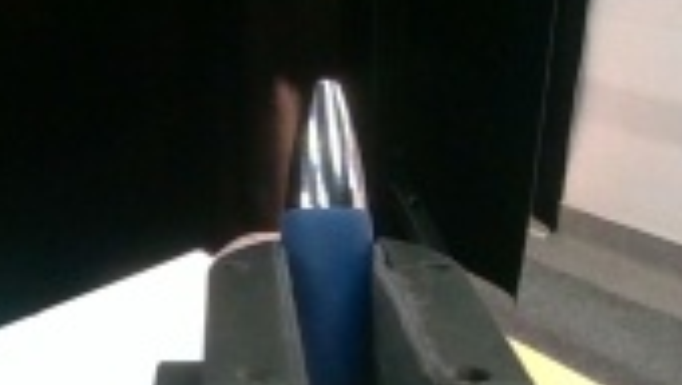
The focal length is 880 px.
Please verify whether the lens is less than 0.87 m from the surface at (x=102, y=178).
No.
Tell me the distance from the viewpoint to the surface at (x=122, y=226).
1.40 m.
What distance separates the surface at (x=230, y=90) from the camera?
1.48 m.
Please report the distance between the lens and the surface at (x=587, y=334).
1.64 m.
